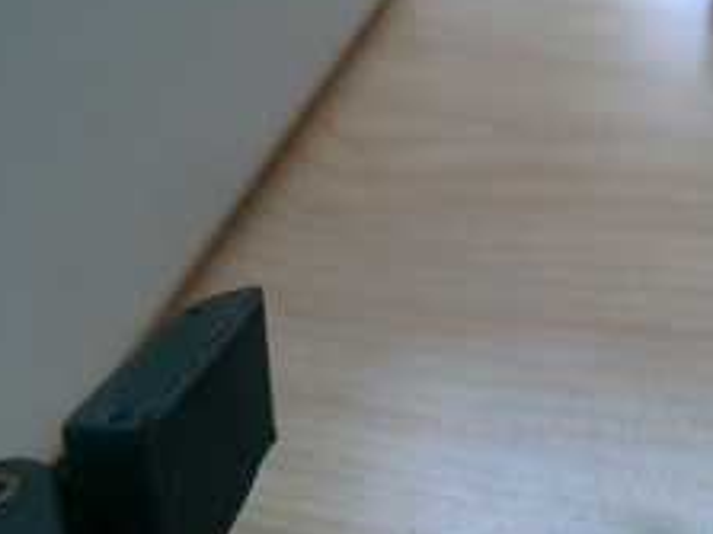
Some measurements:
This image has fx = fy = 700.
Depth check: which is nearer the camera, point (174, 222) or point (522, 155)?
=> point (174, 222)
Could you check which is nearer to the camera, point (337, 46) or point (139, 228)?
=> point (139, 228)
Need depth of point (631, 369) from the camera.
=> roughly 14.2 centimetres
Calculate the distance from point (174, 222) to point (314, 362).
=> roughly 4.4 centimetres
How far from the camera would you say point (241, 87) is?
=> roughly 17.1 centimetres
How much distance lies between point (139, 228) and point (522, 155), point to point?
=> roughly 9.9 centimetres
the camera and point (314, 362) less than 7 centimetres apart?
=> no
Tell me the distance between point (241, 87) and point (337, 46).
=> roughly 4.8 centimetres
